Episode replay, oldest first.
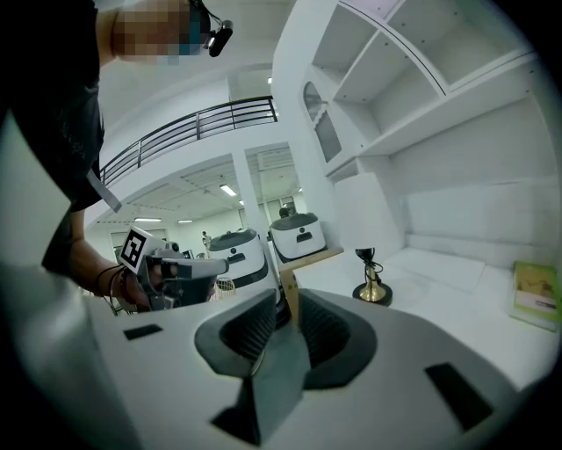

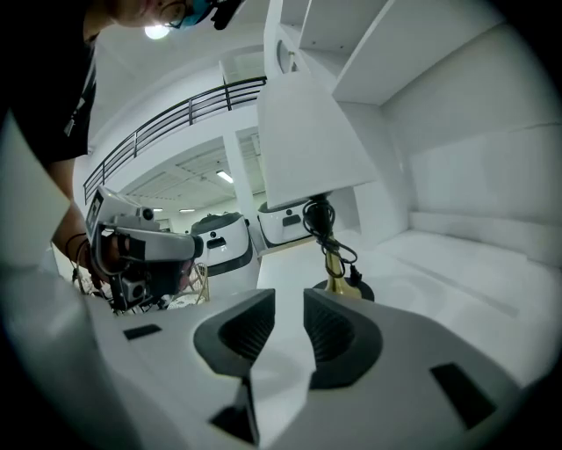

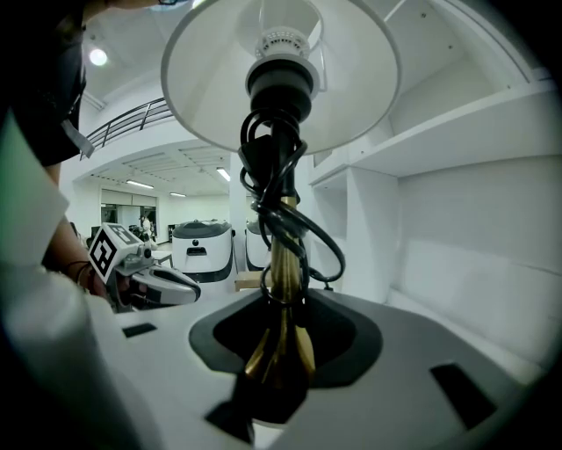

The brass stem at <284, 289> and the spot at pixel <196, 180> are 16.6 feet apart.
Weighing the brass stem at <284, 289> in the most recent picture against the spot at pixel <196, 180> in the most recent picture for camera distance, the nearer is the brass stem at <284, 289> in the most recent picture.
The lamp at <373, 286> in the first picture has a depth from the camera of 1.1 feet.
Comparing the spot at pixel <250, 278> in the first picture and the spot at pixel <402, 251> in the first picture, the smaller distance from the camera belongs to the spot at pixel <402, 251> in the first picture.
